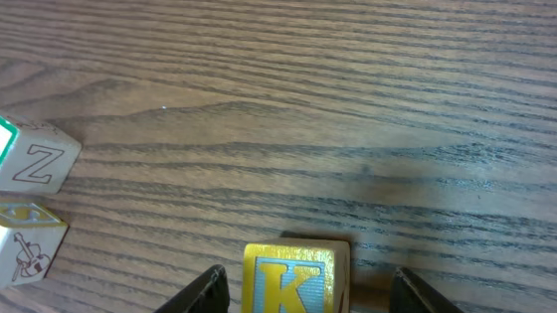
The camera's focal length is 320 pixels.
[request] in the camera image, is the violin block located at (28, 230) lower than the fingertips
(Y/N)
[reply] N
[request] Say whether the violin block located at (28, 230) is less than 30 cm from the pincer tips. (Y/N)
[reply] Y
